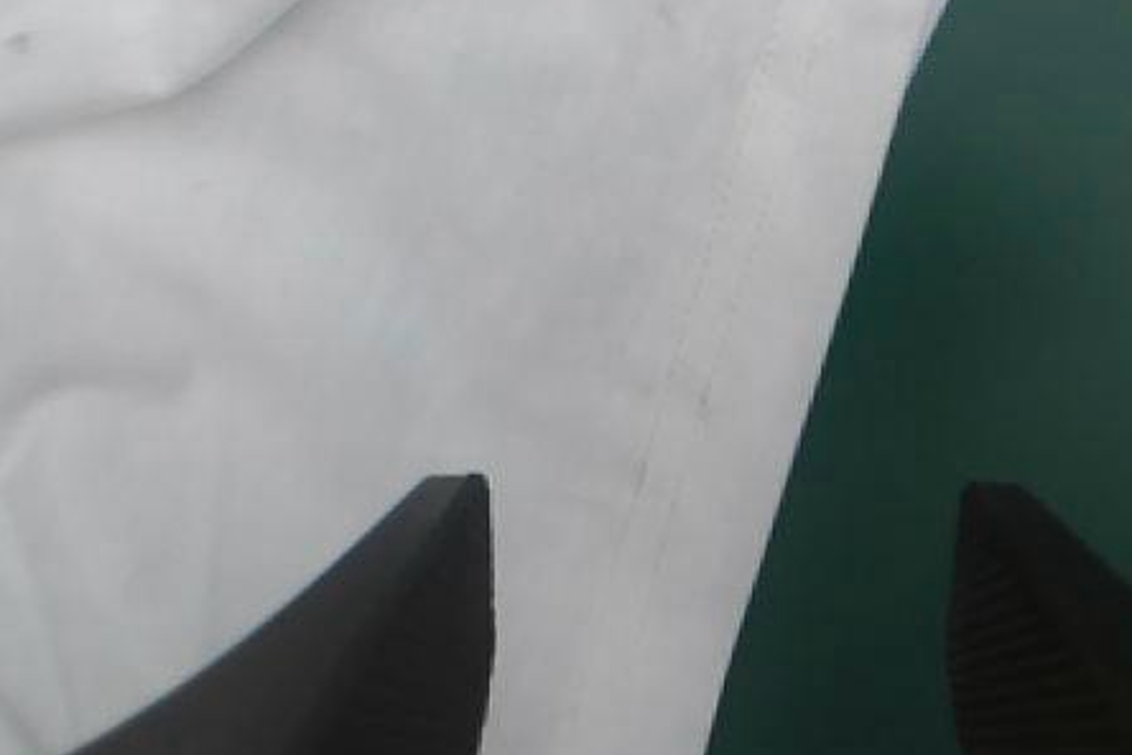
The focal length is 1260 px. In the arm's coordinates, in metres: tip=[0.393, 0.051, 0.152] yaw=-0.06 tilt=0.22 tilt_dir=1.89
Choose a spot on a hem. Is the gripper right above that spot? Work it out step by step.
Hem: at (766, 195)
Where the gripper would land: (754, 379)
Error right in the picture ≈ 0.001 m
Error up in the picture ≈ 0.028 m
Picture right, in the arm's axes = (cos(yaw), sin(yaw)) = (cos(-0.06), sin(-0.06)) = (0.998, -0.060)
Picture up, in the arm's axes = (-sin(yaw), cos(yaw)) = (0.060, 0.998)
Move = error right × picture right + error up × picture up = 0.001 × (0.998, -0.060) + 0.028 × (0.060, 0.998) = (0.003, 0.028) m
New position = tip + move = (0.393, 0.051) + (0.003, 0.028) = (0.396, 0.079) m
Length of the move = √(0.003² + 0.028²) = 0.028 m
Lined up (within 0.02 m)? 0.028 ≥ 0.02, so no
